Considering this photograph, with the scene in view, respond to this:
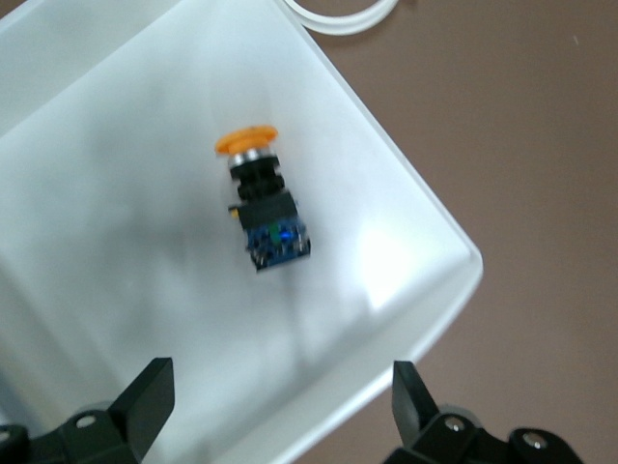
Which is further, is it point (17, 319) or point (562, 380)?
point (562, 380)

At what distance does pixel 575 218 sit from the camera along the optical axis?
0.435m

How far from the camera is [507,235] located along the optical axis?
43.7cm

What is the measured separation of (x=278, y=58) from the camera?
0.251 m

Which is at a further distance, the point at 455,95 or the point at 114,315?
the point at 455,95

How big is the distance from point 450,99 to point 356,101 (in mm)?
240

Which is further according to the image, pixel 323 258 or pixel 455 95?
pixel 455 95

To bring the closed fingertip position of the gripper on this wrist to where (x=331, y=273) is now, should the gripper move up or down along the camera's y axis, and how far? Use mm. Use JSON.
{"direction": "up", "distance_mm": 33}

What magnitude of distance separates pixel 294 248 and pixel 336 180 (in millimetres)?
61

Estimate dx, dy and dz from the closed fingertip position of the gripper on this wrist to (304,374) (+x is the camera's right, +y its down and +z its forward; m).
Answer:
(0.006, 0.036, 0.091)

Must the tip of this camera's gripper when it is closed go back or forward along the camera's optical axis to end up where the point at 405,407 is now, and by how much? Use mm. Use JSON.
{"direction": "back", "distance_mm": 36}

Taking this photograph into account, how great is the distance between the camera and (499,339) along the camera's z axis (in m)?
0.437

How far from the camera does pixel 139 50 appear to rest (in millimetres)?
247

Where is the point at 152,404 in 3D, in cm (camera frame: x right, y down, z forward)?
(-5.6, 6.0, 12.9)

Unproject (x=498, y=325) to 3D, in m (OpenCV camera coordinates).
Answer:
(0.221, 0.108, 0.437)

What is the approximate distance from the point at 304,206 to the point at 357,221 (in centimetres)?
3.7

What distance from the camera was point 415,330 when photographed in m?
0.227

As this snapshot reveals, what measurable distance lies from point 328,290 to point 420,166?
0.818 ft

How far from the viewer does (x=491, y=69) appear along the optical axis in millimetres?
439

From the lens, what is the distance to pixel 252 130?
0.753ft

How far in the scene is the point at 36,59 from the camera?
8.47 inches

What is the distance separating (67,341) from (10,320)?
0.127 ft

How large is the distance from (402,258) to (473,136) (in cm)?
26.2

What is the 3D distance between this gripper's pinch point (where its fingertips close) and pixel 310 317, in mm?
92

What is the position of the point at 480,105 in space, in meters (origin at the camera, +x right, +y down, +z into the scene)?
(0.200, -0.151, 0.439)
